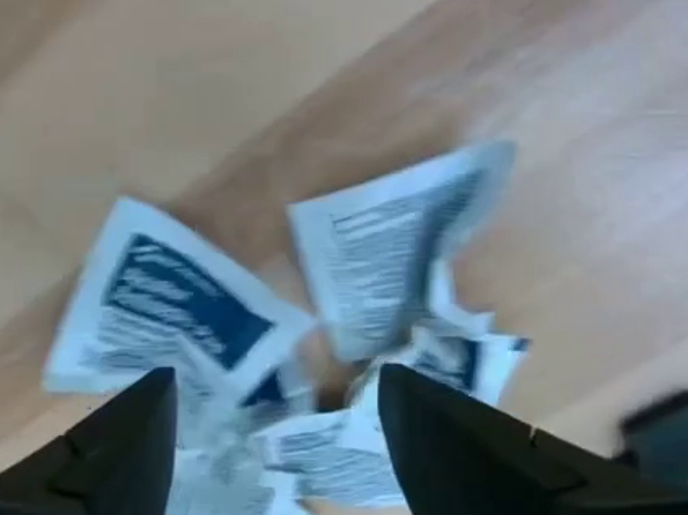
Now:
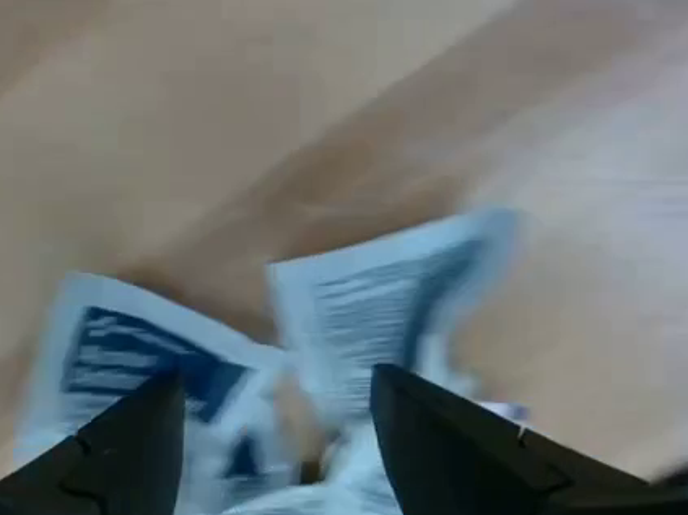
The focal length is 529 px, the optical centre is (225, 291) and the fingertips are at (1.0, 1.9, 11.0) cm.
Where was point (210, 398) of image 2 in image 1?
[235, 342]
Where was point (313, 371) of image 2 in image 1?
[332, 302]
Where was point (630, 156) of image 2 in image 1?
[620, 88]
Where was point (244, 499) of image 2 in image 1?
[268, 424]
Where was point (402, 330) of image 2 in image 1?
[411, 261]
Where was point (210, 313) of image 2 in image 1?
[238, 257]
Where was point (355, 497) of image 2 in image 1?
[371, 422]
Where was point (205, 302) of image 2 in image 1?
[234, 233]
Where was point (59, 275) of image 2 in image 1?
[101, 210]
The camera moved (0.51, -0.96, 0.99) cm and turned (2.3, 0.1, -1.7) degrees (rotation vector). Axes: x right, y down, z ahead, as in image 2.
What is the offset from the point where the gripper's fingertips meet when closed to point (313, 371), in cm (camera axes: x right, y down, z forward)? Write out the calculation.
In image 1: (332, 302)
Lens distortion: small
Corrected for the turn = (332, 302) rotated by (-2.3, -0.1, 1.7) degrees = (331, 326)
Disparity in y = 326 - 371 = -45 px
Pixels from centre = 326 - 291 = 35 px
Depth = (focal length * move down - pixels from centre * move ahead) / disparity = (529 * (-0.96) - 35 * 0.99) / (-45) = (-507.84 - 34.65) / (-45) = -542.49 / (-45) = 12.1 cm
Right of the camera = (x - centre x) * depth / focal length = (313 - 225) * 12.1 / 529 = 2.0 cm
Down from the camera = (y - centre y) * depth / focal length = (371 - 291) * 12.1 / 529 = 1.8 cm
Offset = (right, down, depth) - fingertips = (2.0, 1.8, 12.1) - (1.0, 1.9, 11.0) = (1.0, -0.1, 1.1) cm
Would closing now pinch that exact spot? maybe
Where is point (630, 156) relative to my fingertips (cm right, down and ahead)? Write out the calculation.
In image 1: (620, 88)
Lens distortion: small
Corrected for the turn = (620, 88) rotated by (-2.3, -0.1, 1.7) degrees = (619, 124)
Disparity in y = 124 - 156 = -32 px
Pixels from centre = 124 - 291 = -167 px
Depth = (focal length * move down - pixels from centre * move ahead) / disparity = (529 * (-0.96) - (-167) * 0.99) / (-32) = (-507.84 - (-165.33)) / (-32) = -342.51 / (-32) = 10.7 cm
Right of the camera = (x - centre x) * depth / focal length = (630 - 225) * 10.7 / 529 = 8.2 cm
Down from the camera = (y - centre y) * depth / focal length = (156 - 291) * 10.7 / 529 = -2.7 cm
Offset = (right, down, depth) - fingertips = (8.2, -2.7, 10.7) - (1.0, 1.9, 11.0) = (7.2, -4.6, -0.3) cm
Would closing now pinch that exact spot? no
